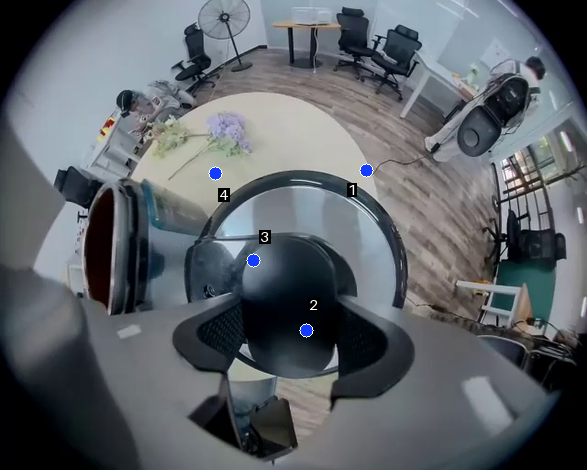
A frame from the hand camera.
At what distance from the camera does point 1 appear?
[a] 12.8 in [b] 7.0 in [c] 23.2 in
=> a
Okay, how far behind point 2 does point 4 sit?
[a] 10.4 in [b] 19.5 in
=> a
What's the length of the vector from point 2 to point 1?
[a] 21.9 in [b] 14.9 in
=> b
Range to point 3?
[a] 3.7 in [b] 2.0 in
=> a
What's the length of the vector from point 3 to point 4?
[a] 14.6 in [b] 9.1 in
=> a
